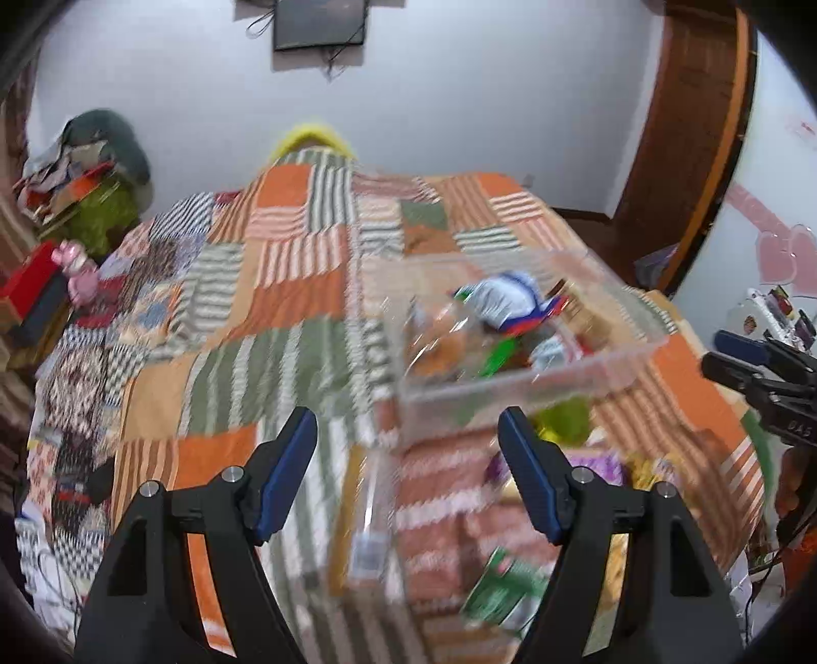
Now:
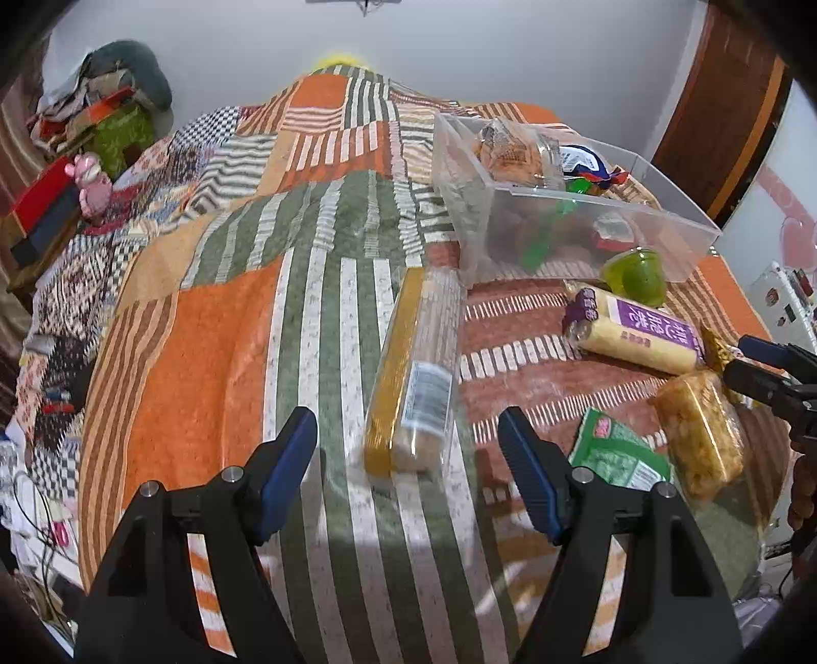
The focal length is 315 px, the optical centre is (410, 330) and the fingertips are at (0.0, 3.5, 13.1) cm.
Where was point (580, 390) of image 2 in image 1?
[492, 532]
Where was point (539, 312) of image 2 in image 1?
[464, 467]
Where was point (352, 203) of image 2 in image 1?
[308, 362]
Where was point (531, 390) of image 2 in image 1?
[451, 534]
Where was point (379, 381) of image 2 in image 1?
[334, 540]
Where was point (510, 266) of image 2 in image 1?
[442, 425]
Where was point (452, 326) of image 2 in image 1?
[384, 500]
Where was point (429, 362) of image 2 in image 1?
[367, 531]
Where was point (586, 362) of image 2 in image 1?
[499, 509]
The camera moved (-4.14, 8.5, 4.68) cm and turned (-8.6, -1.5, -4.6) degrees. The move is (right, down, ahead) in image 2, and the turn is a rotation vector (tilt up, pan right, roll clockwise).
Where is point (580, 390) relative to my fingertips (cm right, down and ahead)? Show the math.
Same point in image 1: (492, 532)
Lens distortion: noticeable, but triangulation still works here
Corrected for the turn = (492, 532) rotated by (8.6, 1.5, 4.6) degrees = (480, 477)
Disparity in x = 480 - 580 = -100 px
Pixels from centre = 480 - 410 = 70 px
Depth = (focal length * move right - pixels from centre * move ahead) / disparity = (315 * (-4.14) - 70 * 4.68) / (-100) = (-1304.1 - 327.6) / (-100) = -1631.7 / (-100) = 16.3 cm
Right of the camera: about 10.0 cm
Down from the camera: about 3.5 cm
Offset = (right, down, depth) - fingertips = (10.0, 3.5, 16.3) - (0.0, 3.5, 13.1) = (10.0, 0.0, 3.2) cm
Is that point where the fingertips would close? no
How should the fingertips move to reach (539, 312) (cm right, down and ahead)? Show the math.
Same point in image 1: (464, 467)
Lens distortion: too large to triangulate
Depth by eye: about 18.7 cm
Right of the camera: about 8.2 cm
Down from the camera: about -1.1 cm
Offset = (right, down, depth) - fingertips = (8.2, -1.1, 18.7) - (0.0, 3.5, 13.1) = (8.2, -4.6, 5.6) cm
Is that point where the fingertips would close? no
